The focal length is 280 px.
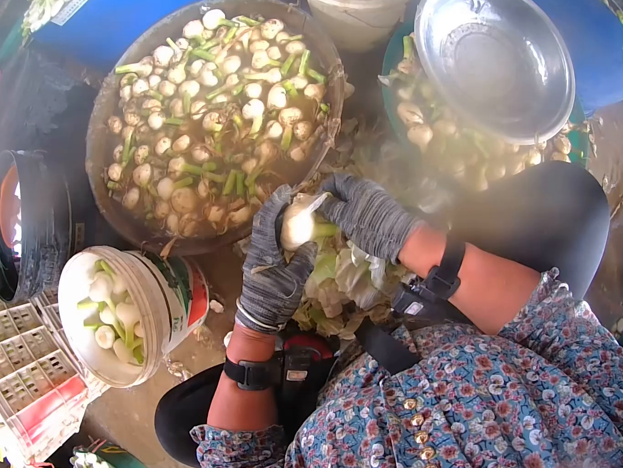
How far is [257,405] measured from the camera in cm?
27.1

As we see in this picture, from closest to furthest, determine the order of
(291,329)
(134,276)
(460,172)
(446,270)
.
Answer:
(446,270), (134,276), (460,172), (291,329)

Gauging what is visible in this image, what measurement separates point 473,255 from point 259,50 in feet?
1.85

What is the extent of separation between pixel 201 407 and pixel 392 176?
58.3 cm

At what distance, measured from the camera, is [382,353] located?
28.1 centimetres

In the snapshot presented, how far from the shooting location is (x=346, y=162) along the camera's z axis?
62.6cm

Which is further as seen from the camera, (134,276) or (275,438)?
(134,276)

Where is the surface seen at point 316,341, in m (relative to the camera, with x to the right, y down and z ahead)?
(0.012, 0.244, 0.606)

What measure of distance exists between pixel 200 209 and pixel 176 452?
45.2cm

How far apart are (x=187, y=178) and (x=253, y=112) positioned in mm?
191

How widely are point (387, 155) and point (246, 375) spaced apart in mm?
544

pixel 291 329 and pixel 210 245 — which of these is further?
pixel 291 329

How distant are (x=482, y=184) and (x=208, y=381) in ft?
1.97

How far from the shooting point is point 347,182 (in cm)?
31.6

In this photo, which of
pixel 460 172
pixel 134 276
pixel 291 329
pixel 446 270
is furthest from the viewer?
pixel 291 329

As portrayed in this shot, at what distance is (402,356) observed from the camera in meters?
0.27

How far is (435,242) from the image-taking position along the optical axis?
263mm

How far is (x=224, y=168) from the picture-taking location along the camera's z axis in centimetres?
53.6

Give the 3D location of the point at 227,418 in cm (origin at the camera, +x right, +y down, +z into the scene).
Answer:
(-9.6, 20.9, 25.8)

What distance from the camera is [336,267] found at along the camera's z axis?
47.8cm

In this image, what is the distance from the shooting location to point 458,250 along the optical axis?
258mm

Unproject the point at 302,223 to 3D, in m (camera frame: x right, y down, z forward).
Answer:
(-0.010, -0.012, 0.307)
